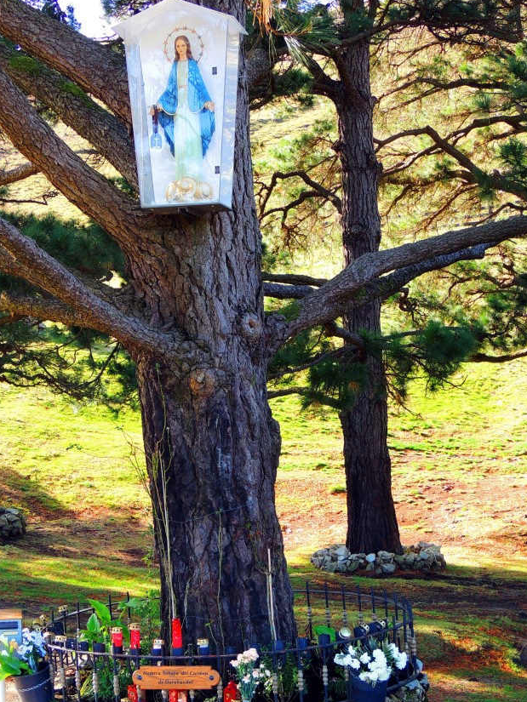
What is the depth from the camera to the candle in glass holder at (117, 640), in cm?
523.4
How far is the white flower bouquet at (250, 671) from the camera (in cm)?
481.6
